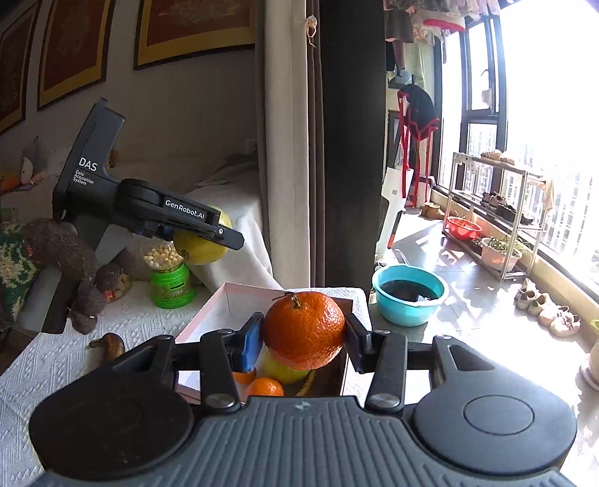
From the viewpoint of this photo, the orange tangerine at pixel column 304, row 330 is 11cm away.
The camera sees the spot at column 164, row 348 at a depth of 8cm.
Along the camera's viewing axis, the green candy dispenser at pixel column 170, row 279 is 45cm out.
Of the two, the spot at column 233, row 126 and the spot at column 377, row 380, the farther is the spot at column 233, row 126.
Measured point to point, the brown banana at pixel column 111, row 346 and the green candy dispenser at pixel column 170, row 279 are 17cm apart.
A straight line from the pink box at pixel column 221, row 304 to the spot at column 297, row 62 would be 52cm long.
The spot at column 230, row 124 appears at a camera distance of 120cm.
